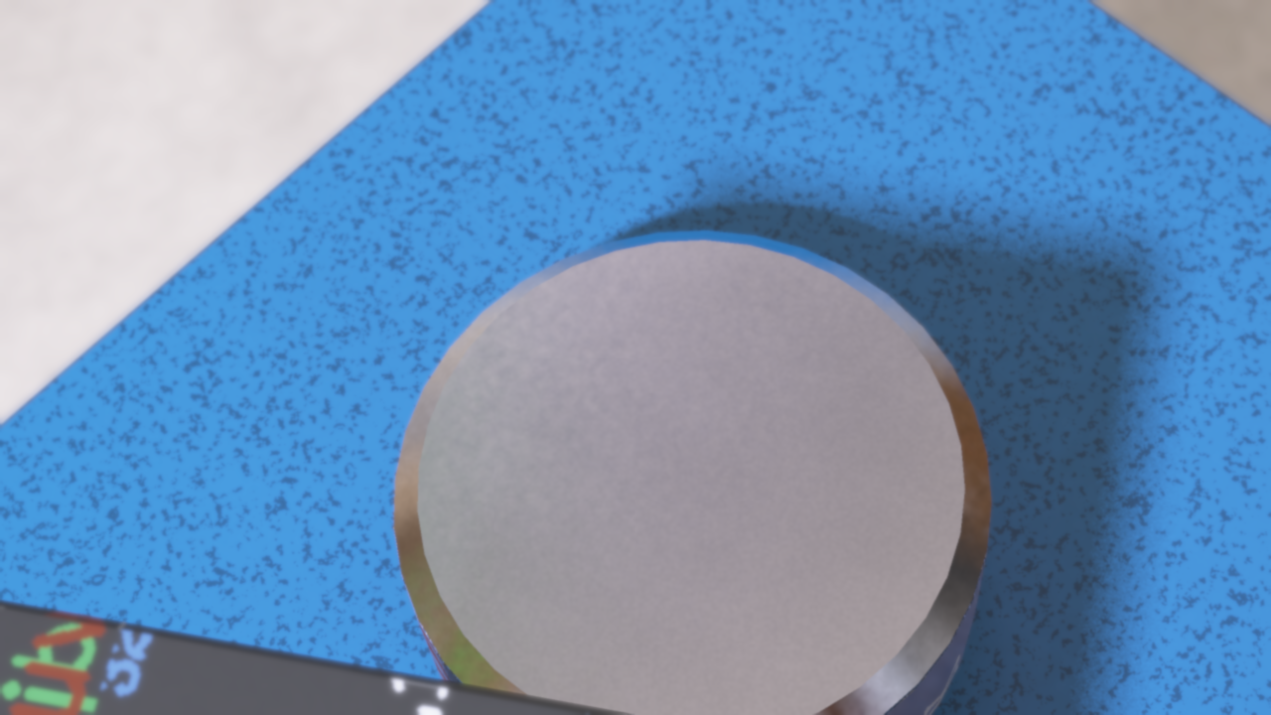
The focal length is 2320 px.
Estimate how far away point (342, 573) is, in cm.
36.0
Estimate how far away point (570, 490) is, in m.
0.326
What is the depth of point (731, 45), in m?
0.401
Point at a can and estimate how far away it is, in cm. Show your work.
Pixel: (696, 489)
Edges: (396, 472), (988, 472)
Apparent size = 988 - 396 = 592 px
Physical size: about 8.4 cm
Depth = focal length * physical size / apparent size = 2320 * 8.4 / 592 = 32.9 cm
